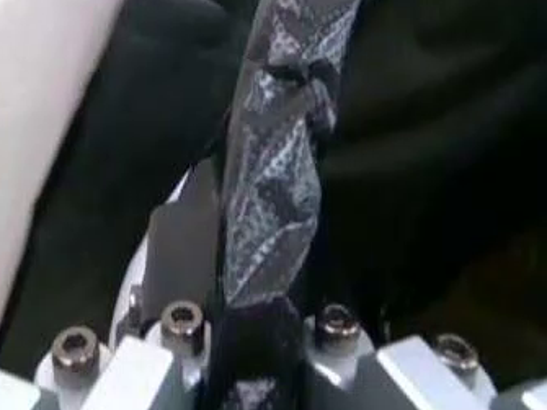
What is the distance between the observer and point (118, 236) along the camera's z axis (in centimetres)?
30.6

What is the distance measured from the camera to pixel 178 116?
29.3cm

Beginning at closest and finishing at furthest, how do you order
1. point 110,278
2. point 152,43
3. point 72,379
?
point 72,379, point 152,43, point 110,278

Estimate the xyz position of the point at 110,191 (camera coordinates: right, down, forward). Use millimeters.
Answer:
(-93, -5, 291)

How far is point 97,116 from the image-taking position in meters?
0.268

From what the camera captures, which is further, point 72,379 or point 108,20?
point 108,20

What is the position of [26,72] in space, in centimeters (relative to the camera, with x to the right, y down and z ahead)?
(-15.2, -6.1, 30.6)

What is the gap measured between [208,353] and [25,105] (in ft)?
0.887

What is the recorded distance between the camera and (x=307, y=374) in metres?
0.097

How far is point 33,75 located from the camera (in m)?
0.308

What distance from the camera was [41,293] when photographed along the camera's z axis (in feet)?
0.965

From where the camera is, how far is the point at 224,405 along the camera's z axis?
0.092 m

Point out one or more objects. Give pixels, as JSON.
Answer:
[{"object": "bag", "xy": [289, 131]}]

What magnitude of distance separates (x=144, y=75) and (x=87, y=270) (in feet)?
0.320

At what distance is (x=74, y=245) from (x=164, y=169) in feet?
0.203

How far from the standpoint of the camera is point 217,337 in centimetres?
9.3

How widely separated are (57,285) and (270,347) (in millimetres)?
240

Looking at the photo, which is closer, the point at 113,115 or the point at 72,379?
the point at 72,379
